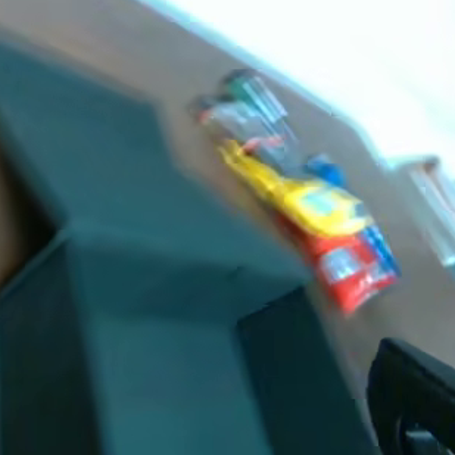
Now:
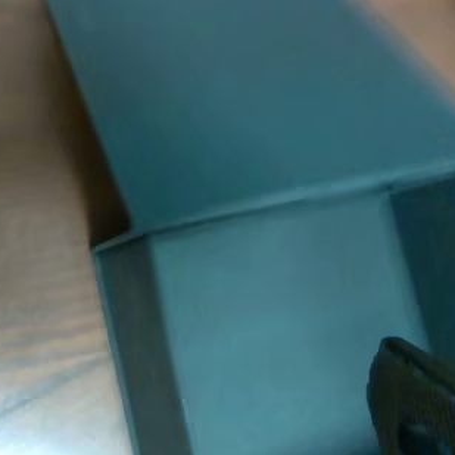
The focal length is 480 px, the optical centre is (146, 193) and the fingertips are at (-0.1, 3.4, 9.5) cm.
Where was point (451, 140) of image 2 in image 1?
[276, 256]
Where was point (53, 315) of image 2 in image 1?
out of view
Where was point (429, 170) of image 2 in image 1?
[265, 267]
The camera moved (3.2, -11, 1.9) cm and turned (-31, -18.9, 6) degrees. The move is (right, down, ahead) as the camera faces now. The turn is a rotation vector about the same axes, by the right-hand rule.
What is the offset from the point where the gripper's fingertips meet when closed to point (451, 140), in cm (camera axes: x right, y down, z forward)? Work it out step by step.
In image 1: (276, 256)
Lens distortion: small
Without the rotation = (276, 256) rotated by (31, 18.9, -6) degrees = (491, -61)
Parallax in y = -61 - 140 = -201 px
Pixels from centre = -61 - 193 = -254 px
Depth = (focal length · move down - pixels from centre · move ahead) / parallax = (480 · (-11) - (-254) · 1.9) / (-201) = (-5280 - (-482.6)) / (-201) = -4797.4 / (-201) = 23.9 cm
Right of the camera ≈ 15.4 cm
Down from the camera ≈ -2.6 cm
From the fingertips = (right, down, depth) - fingertips = (15.4, -2.6, 23.9) - (-0.1, 3.4, 9.5) = (15.5, -6.0, 14.4) cm
Between the fingers? no
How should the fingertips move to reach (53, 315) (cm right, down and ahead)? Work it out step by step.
In image 1: out of view, so can't triangulate
Depth by eye ≈ 23.6 cm
Right of the camera = (x - centre x) · depth / focal length = (53 - 146) · 23.6 / 480 = -4.6 cm
Down from the camera = (y - centre y) · depth / focal length = (315 - 193) · 23.6 / 480 = 6.0 cm
From the fingertips = (right, down, depth) - fingertips = (-4.6, 6.0, 23.6) - (-0.1, 3.4, 9.5) = (-4.5, 2.6, 14.1) cm
Between the fingers? no
